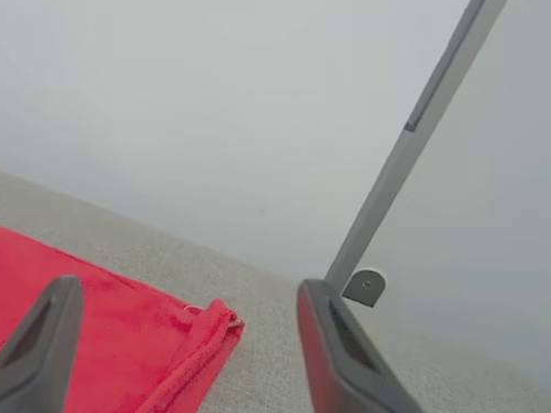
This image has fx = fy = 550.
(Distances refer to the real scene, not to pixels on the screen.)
- Give me the direct distance from the spot at [272, 404] to the spot at [233, 328].
- 2.0 inches.
- What's the extra depth of the spot at [438, 390] beyond the spot at [272, 404]?
- 2.5 inches.
- Please compare the spot at [2, 301] and the spot at [238, 322] and say which is nearer to the camera.
- The spot at [2, 301].
